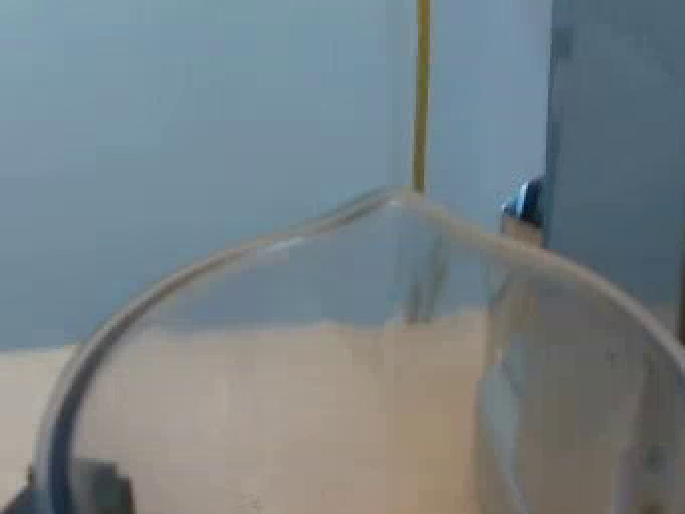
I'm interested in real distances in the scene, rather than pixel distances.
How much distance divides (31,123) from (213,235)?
0.177m

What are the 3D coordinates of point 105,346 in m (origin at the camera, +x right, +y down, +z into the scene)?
(-0.020, 0.007, 0.102)

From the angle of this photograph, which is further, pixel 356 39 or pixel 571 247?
pixel 356 39

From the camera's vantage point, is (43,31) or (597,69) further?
(43,31)

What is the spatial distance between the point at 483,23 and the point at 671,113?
746mm

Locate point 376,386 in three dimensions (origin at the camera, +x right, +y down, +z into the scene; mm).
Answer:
(3, 13, 123)

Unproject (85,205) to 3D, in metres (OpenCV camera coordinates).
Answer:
(-0.219, -0.044, 1.039)

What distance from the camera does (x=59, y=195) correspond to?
1035mm

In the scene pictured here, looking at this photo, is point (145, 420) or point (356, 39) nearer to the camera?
point (145, 420)

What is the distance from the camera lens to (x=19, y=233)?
1045mm

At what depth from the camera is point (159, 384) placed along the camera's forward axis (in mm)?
107

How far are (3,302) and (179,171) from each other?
0.198m

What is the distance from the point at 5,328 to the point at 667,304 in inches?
34.48

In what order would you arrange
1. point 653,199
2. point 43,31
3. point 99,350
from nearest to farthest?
point 99,350 → point 653,199 → point 43,31

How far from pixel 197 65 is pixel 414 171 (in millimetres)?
204

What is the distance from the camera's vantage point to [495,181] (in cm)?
104.8

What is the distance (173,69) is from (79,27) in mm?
82

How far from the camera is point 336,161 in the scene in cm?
103.5

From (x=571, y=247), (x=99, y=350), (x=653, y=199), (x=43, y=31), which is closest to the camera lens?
(x=99, y=350)

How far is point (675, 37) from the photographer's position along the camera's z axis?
27.1 cm

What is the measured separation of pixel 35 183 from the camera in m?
1.030

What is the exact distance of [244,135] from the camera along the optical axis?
1025 millimetres

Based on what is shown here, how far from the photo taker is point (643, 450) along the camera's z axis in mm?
108
